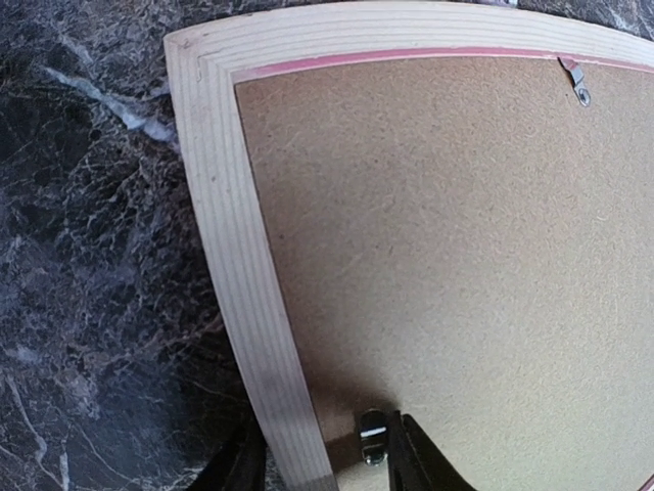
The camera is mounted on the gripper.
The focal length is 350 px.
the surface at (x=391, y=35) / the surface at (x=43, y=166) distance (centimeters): 11
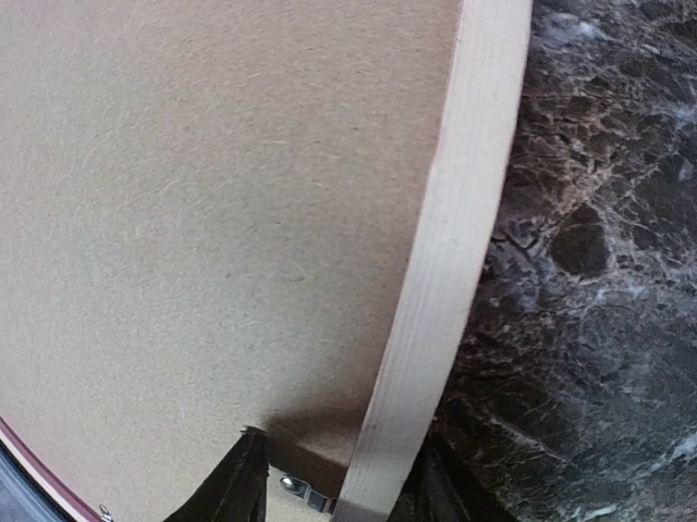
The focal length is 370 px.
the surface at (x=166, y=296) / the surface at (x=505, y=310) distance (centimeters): 9
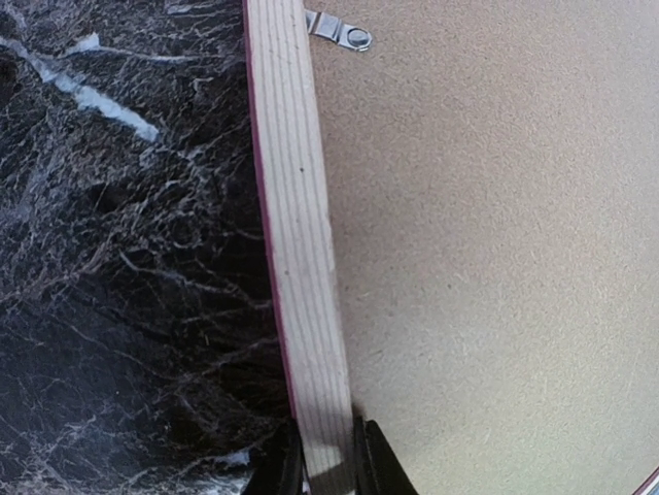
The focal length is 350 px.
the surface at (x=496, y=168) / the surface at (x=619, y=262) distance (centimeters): 9
